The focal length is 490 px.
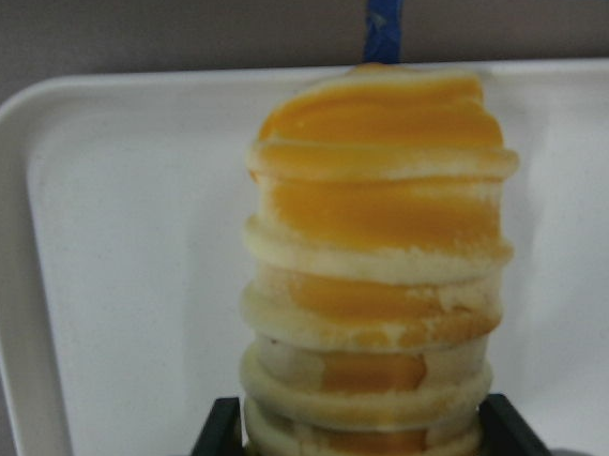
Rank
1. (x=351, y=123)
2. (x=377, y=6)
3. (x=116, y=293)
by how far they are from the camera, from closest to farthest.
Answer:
(x=351, y=123), (x=377, y=6), (x=116, y=293)

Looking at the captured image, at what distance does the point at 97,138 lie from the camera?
14.4 cm

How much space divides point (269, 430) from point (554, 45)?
126mm

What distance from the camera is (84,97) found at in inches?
5.47

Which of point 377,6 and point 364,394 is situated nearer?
point 364,394

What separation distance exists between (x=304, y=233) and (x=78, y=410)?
111mm

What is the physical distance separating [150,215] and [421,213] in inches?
3.27

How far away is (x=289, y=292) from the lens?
113 mm

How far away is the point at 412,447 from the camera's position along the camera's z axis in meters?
0.11

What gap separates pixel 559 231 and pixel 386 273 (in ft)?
0.23

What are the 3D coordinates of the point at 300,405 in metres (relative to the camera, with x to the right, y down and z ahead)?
(-0.001, 0.040, 0.112)

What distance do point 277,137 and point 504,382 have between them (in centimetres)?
10.7

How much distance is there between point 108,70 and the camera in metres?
0.14

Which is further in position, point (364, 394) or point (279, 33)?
point (279, 33)

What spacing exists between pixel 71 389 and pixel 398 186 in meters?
0.13

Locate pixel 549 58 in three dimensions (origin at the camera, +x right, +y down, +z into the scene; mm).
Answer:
(67, -47, 133)

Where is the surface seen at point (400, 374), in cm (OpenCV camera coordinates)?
(2.2, 3.3, 11.0)

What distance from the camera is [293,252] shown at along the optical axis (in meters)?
0.11

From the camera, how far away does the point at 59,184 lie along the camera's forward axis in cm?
14.8

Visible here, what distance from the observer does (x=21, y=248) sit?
0.15 metres

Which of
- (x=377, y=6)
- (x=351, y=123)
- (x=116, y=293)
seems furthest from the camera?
(x=116, y=293)

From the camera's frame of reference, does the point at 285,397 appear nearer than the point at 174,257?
Yes

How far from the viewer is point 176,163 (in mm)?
144
